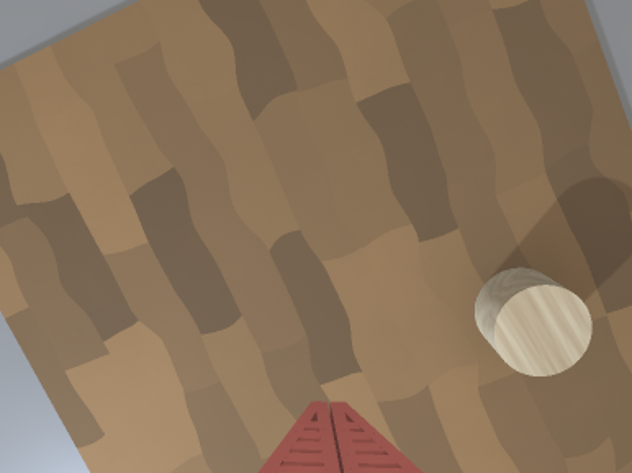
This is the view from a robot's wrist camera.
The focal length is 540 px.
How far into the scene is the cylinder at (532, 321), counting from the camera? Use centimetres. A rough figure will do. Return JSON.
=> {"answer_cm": 21}
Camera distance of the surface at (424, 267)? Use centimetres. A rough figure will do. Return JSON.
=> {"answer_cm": 23}
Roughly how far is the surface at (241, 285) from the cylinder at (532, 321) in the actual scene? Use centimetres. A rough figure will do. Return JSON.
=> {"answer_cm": 12}
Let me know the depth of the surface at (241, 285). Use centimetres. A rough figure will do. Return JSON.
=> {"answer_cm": 23}
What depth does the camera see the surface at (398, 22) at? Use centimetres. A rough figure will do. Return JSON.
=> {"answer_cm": 21}
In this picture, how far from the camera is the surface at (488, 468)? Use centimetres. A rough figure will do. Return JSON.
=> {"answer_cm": 25}
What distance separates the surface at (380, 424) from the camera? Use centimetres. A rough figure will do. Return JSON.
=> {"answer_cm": 25}
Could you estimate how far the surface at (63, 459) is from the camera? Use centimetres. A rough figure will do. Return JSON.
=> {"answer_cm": 25}
